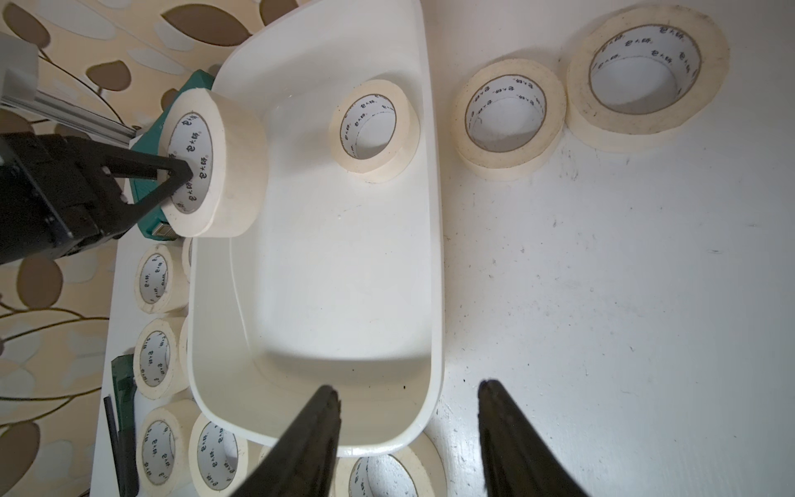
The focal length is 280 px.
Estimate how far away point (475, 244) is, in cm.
31.5
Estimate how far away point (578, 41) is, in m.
0.305
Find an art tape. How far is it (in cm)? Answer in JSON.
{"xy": [374, 128], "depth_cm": 38.7}
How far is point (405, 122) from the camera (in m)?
0.333
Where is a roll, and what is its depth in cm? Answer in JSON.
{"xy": [669, 35], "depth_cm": 24.9}
